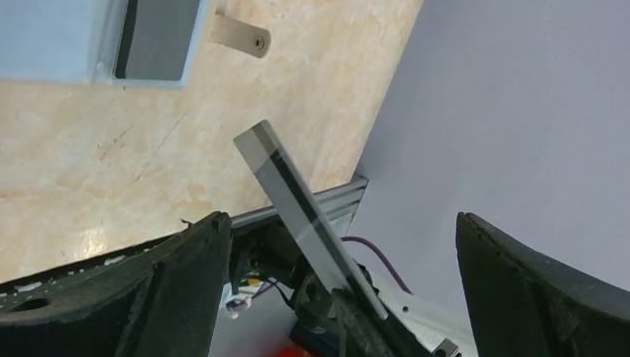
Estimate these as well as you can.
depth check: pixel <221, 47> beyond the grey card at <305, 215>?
yes
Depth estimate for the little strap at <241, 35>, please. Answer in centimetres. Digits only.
32.8
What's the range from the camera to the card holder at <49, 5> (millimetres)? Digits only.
222
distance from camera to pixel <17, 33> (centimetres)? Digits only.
21.7
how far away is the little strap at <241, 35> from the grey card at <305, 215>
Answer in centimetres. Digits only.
21.4
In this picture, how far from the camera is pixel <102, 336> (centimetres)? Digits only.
7.3
